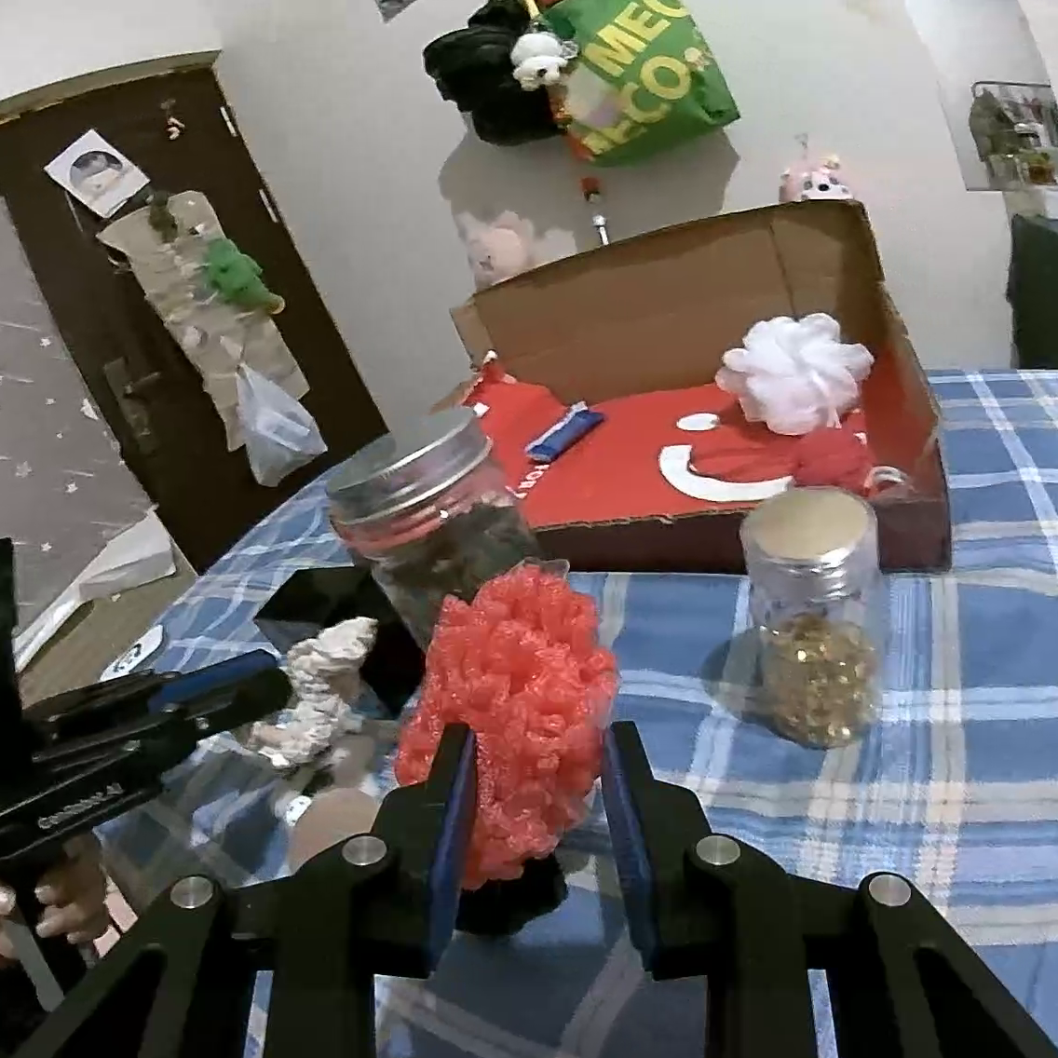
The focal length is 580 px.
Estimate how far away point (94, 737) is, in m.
0.15
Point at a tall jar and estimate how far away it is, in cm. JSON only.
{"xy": [424, 505], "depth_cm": 16.8}
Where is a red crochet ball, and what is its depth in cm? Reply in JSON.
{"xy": [517, 665], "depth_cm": 12.3}
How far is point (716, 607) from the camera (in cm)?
24.6
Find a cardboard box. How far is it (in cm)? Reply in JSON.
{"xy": [635, 316], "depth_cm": 44.5}
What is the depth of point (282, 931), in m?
0.06
